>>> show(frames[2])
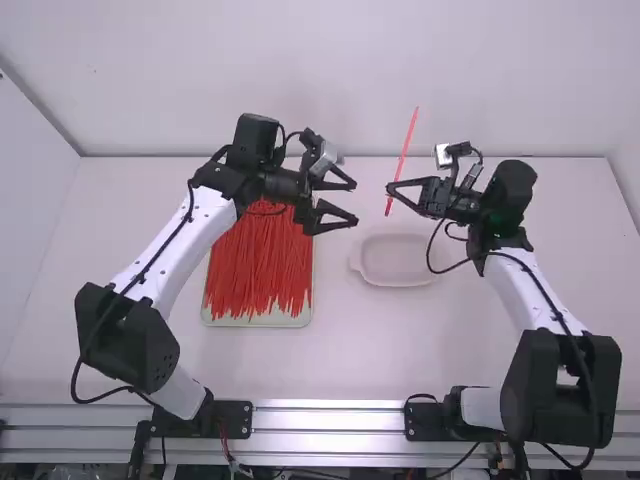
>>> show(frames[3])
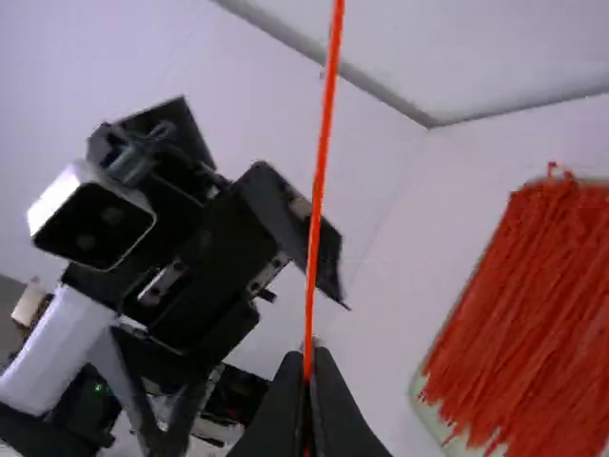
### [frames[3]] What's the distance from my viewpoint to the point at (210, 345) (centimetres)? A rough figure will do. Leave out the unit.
23

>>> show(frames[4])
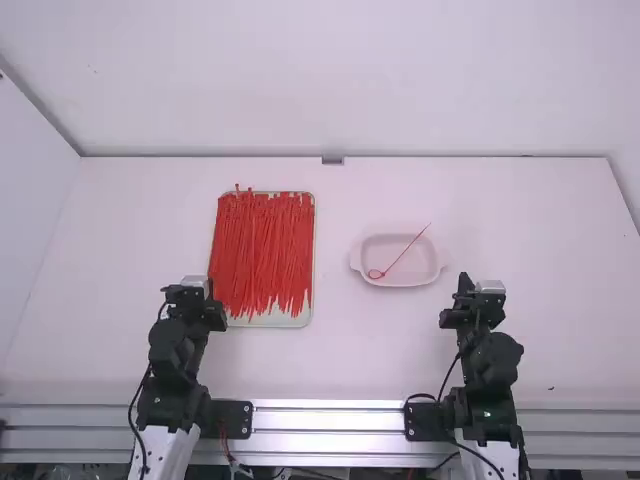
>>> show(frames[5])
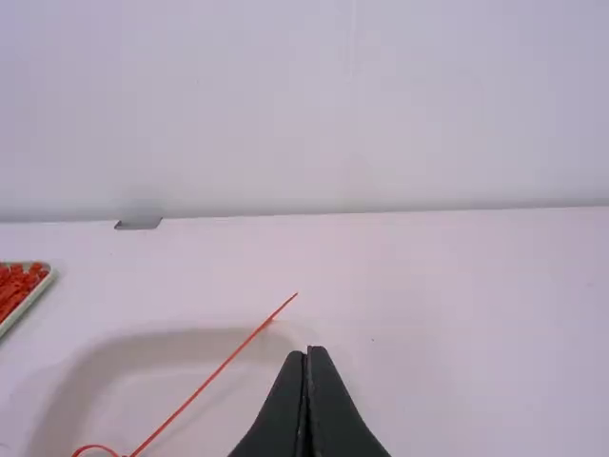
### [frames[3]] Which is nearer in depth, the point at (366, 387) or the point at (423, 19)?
point at (423, 19)

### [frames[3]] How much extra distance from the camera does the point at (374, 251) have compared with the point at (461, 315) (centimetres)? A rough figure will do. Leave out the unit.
38

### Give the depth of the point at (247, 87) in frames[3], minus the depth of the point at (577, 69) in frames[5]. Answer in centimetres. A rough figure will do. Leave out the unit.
35

